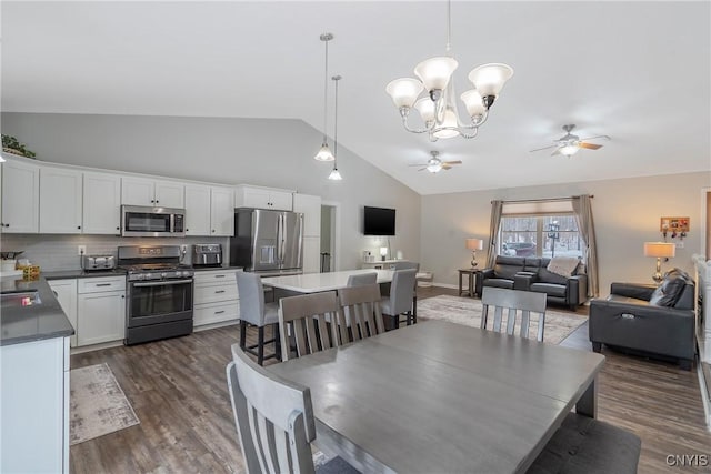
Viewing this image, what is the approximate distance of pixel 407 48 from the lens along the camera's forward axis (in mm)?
3553

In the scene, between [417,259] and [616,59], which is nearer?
[616,59]

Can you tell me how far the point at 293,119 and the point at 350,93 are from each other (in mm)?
1776

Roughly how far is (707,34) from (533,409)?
12.9ft

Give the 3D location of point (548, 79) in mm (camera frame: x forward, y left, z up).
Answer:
(3916, -2229, 1824)

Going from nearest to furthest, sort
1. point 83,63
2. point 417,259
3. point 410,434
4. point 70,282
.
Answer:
1. point 410,434
2. point 83,63
3. point 70,282
4. point 417,259

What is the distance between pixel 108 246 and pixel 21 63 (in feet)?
7.27

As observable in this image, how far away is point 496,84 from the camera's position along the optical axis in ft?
6.50

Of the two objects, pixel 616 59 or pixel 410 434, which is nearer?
pixel 410 434

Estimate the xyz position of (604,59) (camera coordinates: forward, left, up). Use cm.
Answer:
(345, -254, 181)

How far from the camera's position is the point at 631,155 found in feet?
18.4

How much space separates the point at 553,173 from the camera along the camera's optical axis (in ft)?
22.2

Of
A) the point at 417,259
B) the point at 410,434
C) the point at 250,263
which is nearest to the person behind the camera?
the point at 410,434

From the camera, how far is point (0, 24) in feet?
7.26

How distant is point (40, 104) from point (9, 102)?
9.4 inches

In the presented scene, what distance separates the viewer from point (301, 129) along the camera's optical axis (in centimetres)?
640

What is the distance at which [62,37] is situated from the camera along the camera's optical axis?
8.14 ft

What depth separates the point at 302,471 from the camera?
743mm

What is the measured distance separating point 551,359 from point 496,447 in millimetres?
885

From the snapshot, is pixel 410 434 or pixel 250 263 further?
pixel 250 263

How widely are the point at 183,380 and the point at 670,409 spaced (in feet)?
13.2

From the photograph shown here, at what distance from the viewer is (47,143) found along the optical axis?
3920 mm

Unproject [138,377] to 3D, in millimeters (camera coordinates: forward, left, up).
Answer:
(3094, 1984, -1289)
